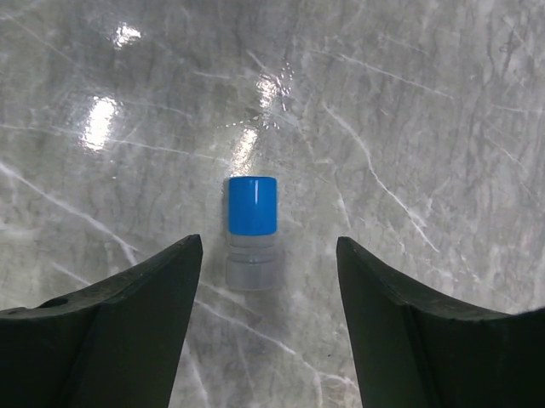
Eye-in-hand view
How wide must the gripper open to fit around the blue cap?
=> 0.026 m
